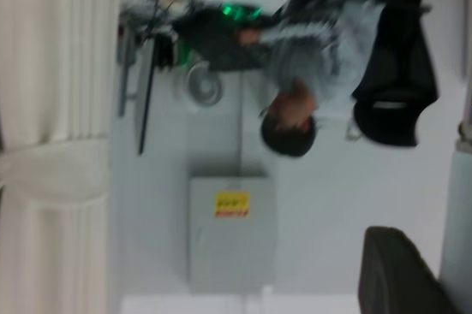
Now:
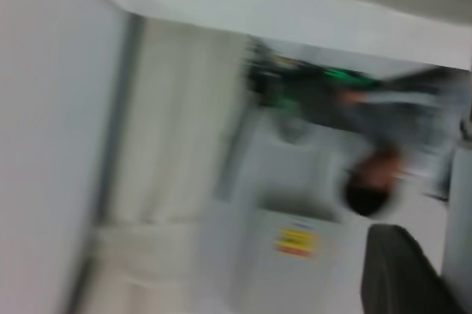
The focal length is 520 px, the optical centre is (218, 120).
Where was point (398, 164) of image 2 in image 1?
[309, 100]
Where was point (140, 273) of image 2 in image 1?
[49, 197]
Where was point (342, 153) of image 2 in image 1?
[259, 111]
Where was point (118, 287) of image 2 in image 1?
[27, 215]
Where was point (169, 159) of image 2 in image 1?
[58, 70]
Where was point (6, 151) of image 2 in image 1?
out of view
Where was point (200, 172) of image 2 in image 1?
[96, 83]
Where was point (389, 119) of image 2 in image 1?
[293, 58]
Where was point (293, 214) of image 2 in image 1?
[222, 178]
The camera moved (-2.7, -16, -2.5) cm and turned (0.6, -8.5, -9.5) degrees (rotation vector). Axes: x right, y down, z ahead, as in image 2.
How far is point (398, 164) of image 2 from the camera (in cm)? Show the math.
In image 1: (309, 100)
Lens distortion: small
Without the rotation = (309, 100) rotated by (-0.6, 8.5, 9.5) degrees = (393, 127)
Disparity in y = 127 - 164 = -37 px
Pixels from centre = 127 - 120 = 7 px
Depth = (focal length * move down - pixels from centre * move ahead) / disparity = (520 * (-16) - 7 * (-2.5)) / (-37) = (-8320 - (-17.5)) / (-37) = -8302.5 / (-37) = 224.4 cm
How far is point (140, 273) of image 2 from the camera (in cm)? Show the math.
In image 1: (49, 197)
Lens distortion: small
Without the rotation = (49, 197) rotated by (-0.6, 8.5, 9.5) degrees = (120, 178)
Disparity in y = 178 - 273 = -95 px
Pixels from centre = 178 - 120 = 58 px
Depth = (focal length * move down - pixels from centre * move ahead) / disparity = (520 * (-16) - 58 * (-2.5)) / (-95) = (-8320 - (-145)) / (-95) = -8175 / (-95) = 86.1 cm
